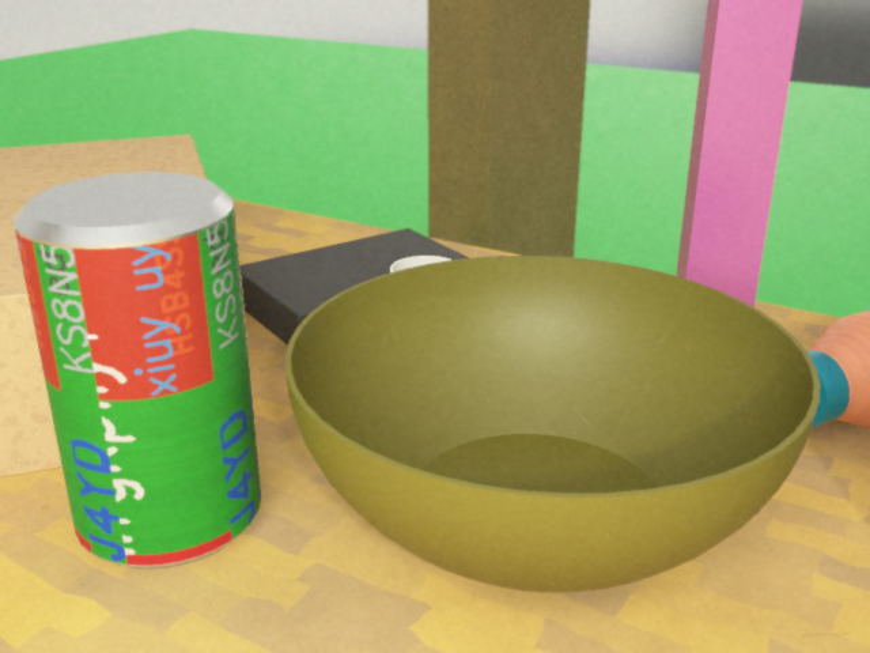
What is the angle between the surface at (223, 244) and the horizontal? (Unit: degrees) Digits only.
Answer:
90
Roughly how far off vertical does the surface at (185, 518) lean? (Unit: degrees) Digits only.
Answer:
0
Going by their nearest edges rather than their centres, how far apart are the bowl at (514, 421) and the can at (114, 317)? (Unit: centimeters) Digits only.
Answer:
1.5
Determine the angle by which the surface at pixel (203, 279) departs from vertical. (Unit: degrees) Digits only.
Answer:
0
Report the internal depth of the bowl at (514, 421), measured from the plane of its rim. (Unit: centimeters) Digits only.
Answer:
6.3
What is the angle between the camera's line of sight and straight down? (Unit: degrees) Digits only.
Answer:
65
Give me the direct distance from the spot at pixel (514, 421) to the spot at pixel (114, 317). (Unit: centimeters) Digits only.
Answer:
17.3
